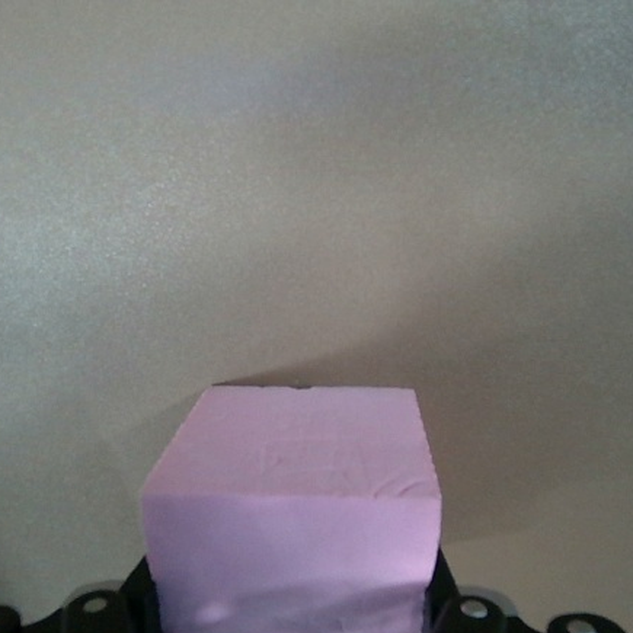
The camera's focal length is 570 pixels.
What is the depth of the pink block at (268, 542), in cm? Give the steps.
Real size ≈ 6.2 cm
Edge pixels: (147, 542), (437, 542)
Size in pixels = 437 − 147 = 290 px
Distance = focal length × real size ÷ size in pixels = 570 × 6.2 ÷ 290 = 12.2 cm
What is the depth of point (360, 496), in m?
0.118
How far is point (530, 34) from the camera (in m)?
0.143
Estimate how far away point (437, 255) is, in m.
0.160
